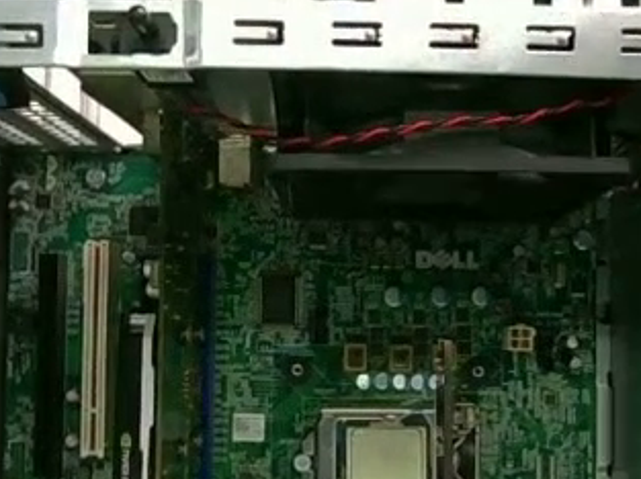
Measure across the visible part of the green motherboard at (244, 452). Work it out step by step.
True size ~ 24.2 cm
Edges: (7, 444), (595, 466)
Size in the image = sqrt((595 - 7)**2 + (466 - 444)**2) = 588 px
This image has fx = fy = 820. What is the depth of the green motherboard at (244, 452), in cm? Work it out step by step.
Depth = focal length * true size / size in the image = 820 * 24.2 / 588 = 33.7 cm
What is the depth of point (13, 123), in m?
0.289
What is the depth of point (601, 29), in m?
0.185
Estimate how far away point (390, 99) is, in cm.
19.7
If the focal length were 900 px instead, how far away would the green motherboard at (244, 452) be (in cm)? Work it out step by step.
Depth = focal length * true size / size in the image = 900 * 24.2 / 588 = 37.0 cm
